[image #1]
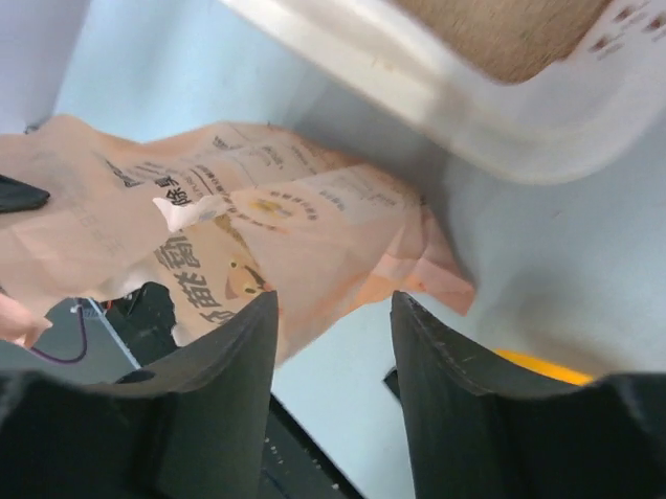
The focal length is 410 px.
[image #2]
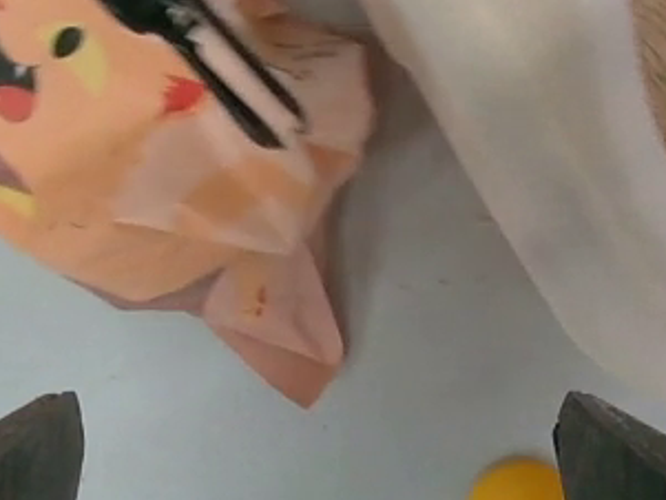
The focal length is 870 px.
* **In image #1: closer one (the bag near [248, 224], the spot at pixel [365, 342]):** The bag near [248, 224].
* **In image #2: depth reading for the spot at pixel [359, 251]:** 350 millimeters.
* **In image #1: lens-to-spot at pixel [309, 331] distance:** 203 millimeters.
